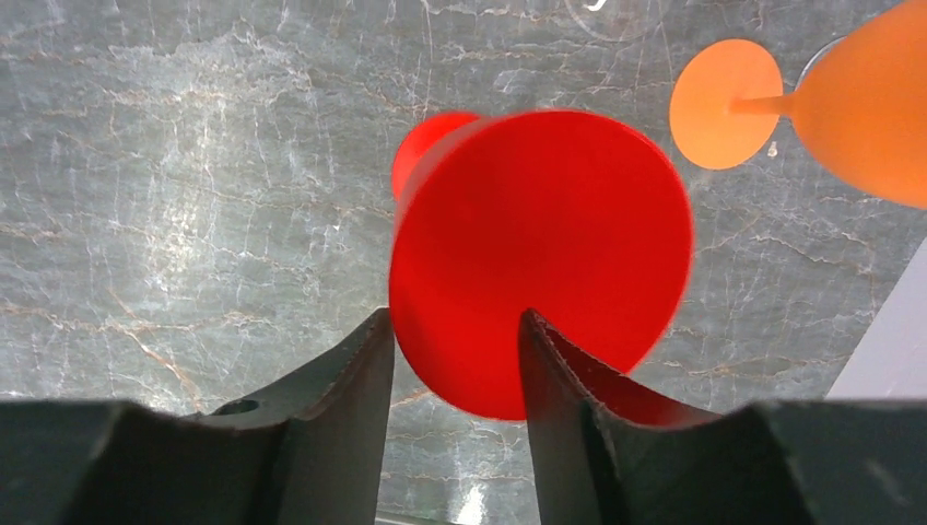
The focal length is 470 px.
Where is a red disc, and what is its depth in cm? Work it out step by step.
Position in the image: (546, 213)
Opposite edges: (394, 247), (686, 283)
Span in the image = √((686 − 394)² + (283 − 247)²) = 294 px
True span ≈ 7.8 cm
Depth = focal length × true span / span in the image = 470 × 7.8 / 294 = 12.5 cm
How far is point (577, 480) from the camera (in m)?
0.077
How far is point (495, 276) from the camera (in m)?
0.128
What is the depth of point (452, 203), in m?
0.115
